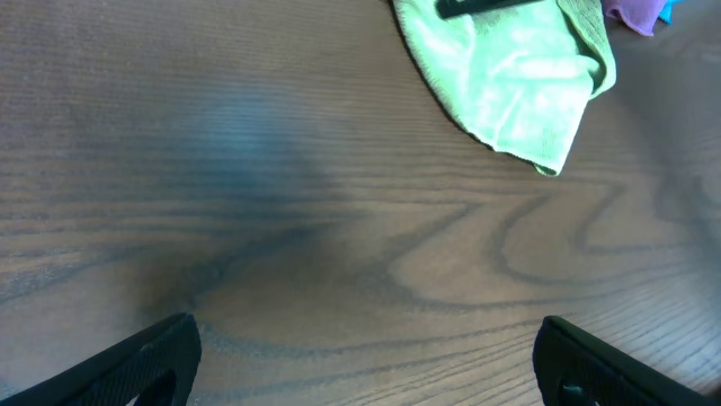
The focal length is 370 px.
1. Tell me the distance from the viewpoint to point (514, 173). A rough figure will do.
30 centimeters.
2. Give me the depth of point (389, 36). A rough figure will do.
29 centimeters.
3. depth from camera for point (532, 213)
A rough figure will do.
29 centimeters.
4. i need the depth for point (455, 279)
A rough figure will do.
24 centimeters.
